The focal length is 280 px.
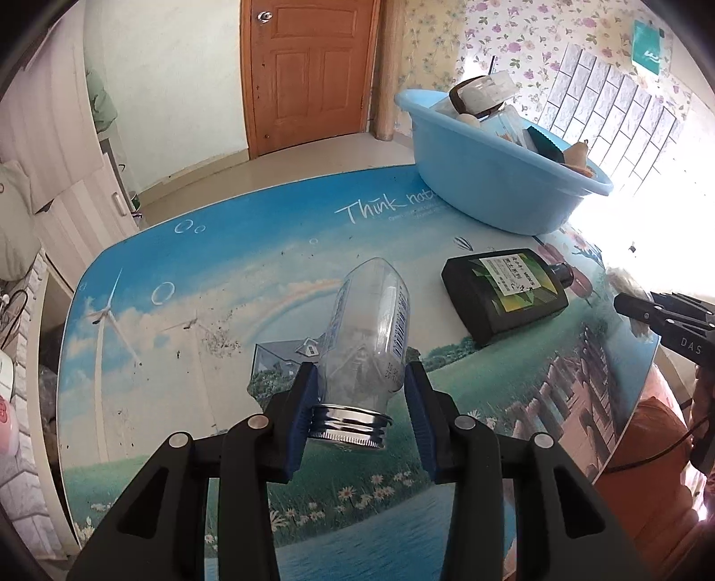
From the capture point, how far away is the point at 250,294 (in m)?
0.170

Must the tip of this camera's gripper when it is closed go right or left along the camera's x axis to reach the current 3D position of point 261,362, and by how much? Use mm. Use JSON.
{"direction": "left", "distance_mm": 53}

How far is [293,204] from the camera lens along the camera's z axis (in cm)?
23.5

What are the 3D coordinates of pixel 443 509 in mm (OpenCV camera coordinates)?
(41, 100, 99)

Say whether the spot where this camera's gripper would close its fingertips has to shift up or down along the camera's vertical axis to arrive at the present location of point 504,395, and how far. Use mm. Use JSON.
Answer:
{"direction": "down", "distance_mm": 21}

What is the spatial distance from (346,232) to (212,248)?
0.110 m

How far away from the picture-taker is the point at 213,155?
48.12 inches

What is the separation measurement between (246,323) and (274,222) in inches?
3.94

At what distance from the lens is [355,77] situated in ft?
4.422

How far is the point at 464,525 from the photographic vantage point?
0.130ft

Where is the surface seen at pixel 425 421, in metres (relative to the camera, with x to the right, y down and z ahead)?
(0.020, 0.038, 0.077)

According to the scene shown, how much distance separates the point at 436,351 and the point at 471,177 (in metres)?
0.144

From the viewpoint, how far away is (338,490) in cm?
10.4

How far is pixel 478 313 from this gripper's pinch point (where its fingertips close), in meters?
0.077

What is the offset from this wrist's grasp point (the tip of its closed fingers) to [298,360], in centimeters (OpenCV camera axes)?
(-3.3, -0.2, 1.4)

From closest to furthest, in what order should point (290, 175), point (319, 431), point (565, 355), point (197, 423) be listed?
point (319, 431) → point (197, 423) → point (565, 355) → point (290, 175)

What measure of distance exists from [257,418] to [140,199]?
1.605 metres

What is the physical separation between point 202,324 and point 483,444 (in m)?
0.163

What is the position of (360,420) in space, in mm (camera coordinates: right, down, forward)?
(1, 43, 91)

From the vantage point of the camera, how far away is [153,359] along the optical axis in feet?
0.438

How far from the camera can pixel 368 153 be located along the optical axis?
4.953ft

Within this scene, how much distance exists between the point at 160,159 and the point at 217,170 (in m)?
0.358

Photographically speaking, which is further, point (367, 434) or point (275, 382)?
point (275, 382)

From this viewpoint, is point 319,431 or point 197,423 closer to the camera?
point 319,431

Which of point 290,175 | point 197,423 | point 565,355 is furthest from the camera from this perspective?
point 290,175

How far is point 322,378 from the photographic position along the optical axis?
0.338ft

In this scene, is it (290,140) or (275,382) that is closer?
(275,382)
